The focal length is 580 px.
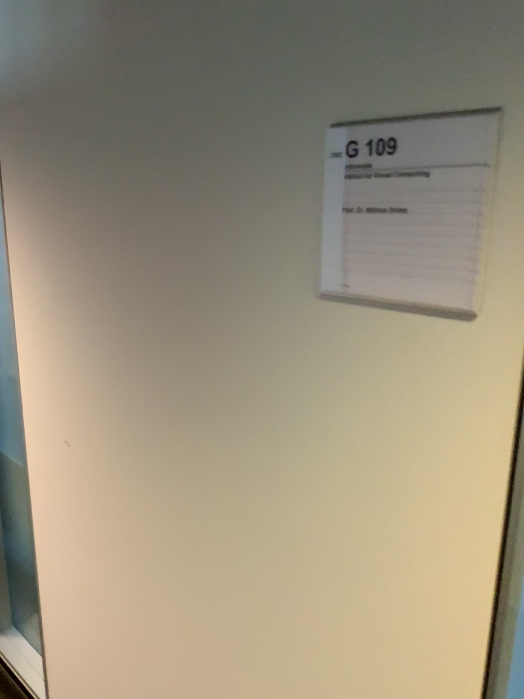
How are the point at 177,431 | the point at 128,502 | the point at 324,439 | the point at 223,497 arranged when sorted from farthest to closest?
the point at 128,502 → the point at 177,431 → the point at 223,497 → the point at 324,439

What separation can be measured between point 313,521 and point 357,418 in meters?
0.20

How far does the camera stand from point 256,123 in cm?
81

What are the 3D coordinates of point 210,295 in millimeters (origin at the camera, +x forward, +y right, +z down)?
(948, -84, -77)

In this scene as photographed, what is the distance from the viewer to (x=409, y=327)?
2.31ft

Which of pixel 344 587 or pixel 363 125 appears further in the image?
pixel 344 587

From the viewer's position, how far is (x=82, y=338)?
49.8 inches

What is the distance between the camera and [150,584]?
4.05 ft

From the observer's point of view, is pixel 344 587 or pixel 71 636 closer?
pixel 344 587

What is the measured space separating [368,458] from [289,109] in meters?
0.48

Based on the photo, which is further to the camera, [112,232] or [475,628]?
[112,232]

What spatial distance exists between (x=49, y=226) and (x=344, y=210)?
0.80m

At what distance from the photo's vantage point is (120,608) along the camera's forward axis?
4.42 feet

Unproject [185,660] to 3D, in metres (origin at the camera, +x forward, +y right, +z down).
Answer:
(1.18, -0.15, 0.66)

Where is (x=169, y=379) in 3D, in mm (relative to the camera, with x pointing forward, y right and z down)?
(1065, -170, 70)

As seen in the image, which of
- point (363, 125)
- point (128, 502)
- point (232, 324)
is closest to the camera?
point (363, 125)

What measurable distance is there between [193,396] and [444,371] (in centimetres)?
48

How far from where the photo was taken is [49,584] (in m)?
1.61

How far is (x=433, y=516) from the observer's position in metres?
0.72

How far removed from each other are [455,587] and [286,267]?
472 mm

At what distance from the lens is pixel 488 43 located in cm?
59

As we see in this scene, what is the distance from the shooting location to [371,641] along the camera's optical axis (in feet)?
2.71

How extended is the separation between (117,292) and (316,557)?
24.4 inches
